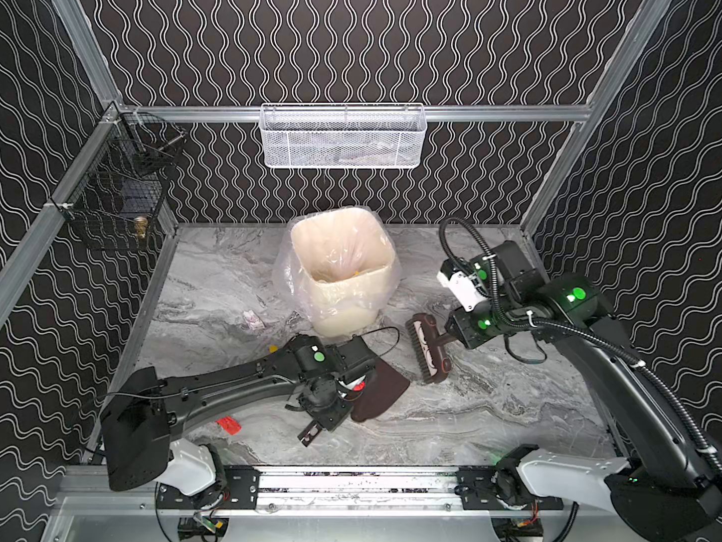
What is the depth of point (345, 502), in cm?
74.9
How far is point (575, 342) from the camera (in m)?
0.433
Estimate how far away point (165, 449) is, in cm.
42.4
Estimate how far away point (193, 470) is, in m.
0.577
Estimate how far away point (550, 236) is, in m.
1.146
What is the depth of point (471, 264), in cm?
55.2
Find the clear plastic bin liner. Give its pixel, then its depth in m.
(340, 267), 0.961 m
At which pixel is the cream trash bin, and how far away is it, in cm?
(345, 256), 95.0 cm
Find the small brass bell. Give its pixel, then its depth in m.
(141, 223), 0.829 m
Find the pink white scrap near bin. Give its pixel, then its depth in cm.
(253, 321), 99.7 cm
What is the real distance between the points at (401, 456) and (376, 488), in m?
0.082
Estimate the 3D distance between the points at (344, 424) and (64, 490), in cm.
59.4
